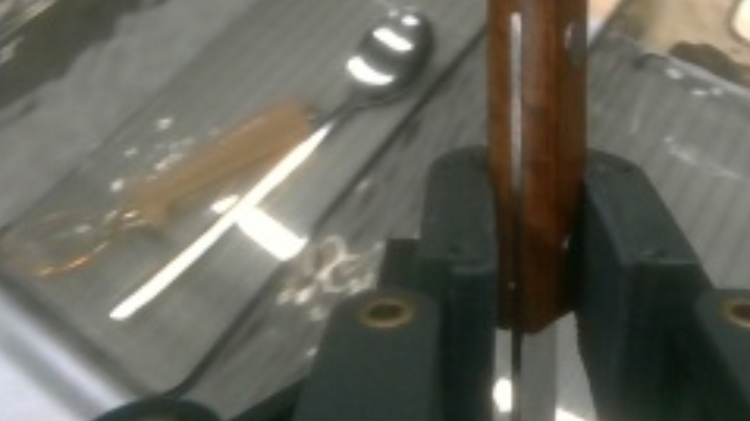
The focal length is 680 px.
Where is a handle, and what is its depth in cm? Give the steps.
Pixel: (243, 152)
Endpoints: (136, 215), (309, 113)
Apparent span = sqrt((309 - 136)**2 + (215 - 113)**2) = 201 px
True span ~ 8.4 cm
Distance from the camera = focal length * true span / apparent span = 680 * 8.4 / 201 = 28.4 cm
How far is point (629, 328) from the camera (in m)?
0.07
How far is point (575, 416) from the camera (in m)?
0.25
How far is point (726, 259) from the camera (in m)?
0.28
